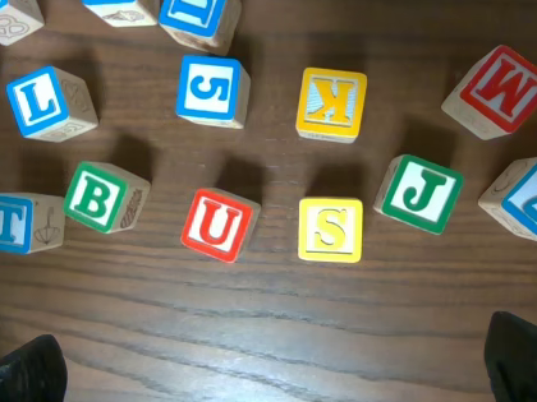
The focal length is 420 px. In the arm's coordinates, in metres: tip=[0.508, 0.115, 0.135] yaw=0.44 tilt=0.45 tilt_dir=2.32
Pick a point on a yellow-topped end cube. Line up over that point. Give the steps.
Yellow-topped end cube: pixel (330, 236)
Where the gripper would land: (298, 272)
Error right in the image ≈ 0.017 m
Error up in the image ≈ 0.022 m
Image right, in the arm's axes = (cos(yaw), sin(yaw)) = (cos(0.44), sin(0.44)) = (0.905, 0.426)
Image up, in the arm's axes = (-sin(yaw), cos(yaw)) = (-0.426, 0.905)
Move = error right × image right + error up × image up = 0.017 × (0.905, 0.426) + 0.022 × (-0.426, 0.905) = (0.006, 0.027) m
New position = tip + move = (0.508, 0.115) + (0.006, 0.027) = (0.514, 0.142) m
Distance to move = √(0.006² + 0.027²) = 0.028 m
Already lined up (within 0.02 m)? 0.028 ≥ 0.02, so no
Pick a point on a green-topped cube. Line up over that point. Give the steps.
Green-topped cube: pixel (421, 188)
Where the gripper would land: (298, 272)
Error right in the image ≈ 0.058 m
Error up in the image ≈ 0.046 m
Image right, in the arm's axes = (cos(yaw), sin(yaw)) = (cos(0.44), sin(0.44)) = (0.905, 0.426)
Image up, in the arm's axes = (-sin(yaw), cos(yaw)) = (-0.426, 0.905)
Move = error right × image right + error up × image up = 0.058 × (0.905, 0.426) + 0.046 × (-0.426, 0.905) = (0.033, 0.066) m
New position = tip + move = (0.508, 0.115) + (0.033, 0.066) = (0.541, 0.181) m
Distance to move = √(0.033² + 0.066²) = 0.074 m
Already lined up (within 0.02 m)? 0.074 ≥ 0.02, so no
